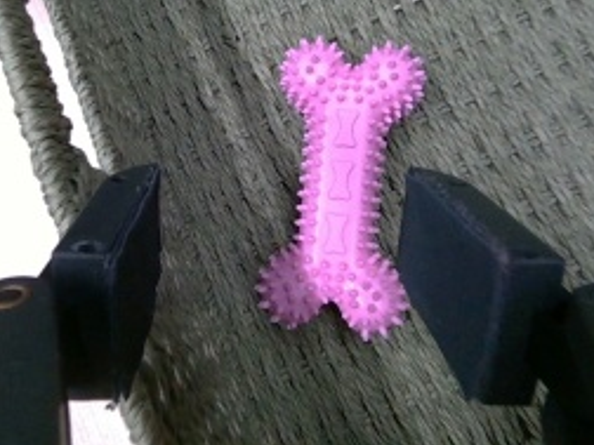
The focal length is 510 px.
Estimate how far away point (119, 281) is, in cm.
7.3
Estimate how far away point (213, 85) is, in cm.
24.1
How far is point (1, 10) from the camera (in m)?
0.134
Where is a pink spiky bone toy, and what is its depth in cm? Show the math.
Position in the image: (342, 189)
Edge pixels: (333, 302), (350, 65)
Span in pixels = sqrt((350 - 333)^2 + (302 - 65)^2) = 238 px
True span ≈ 9.3 cm
Distance from the camera = focal length * true span / span in pixels = 510 * 9.3 / 238 = 19.9 cm
